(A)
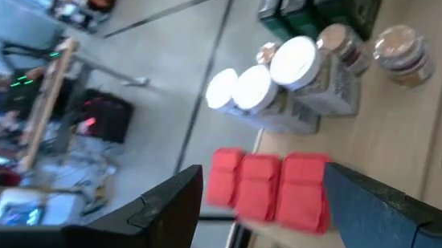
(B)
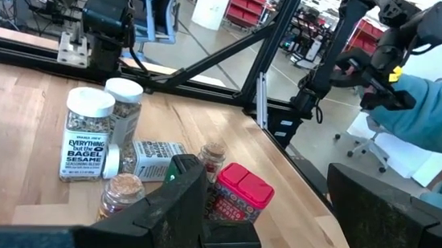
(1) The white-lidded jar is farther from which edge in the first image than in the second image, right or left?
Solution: Left.
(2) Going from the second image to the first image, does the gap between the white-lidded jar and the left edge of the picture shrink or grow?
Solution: Grow.
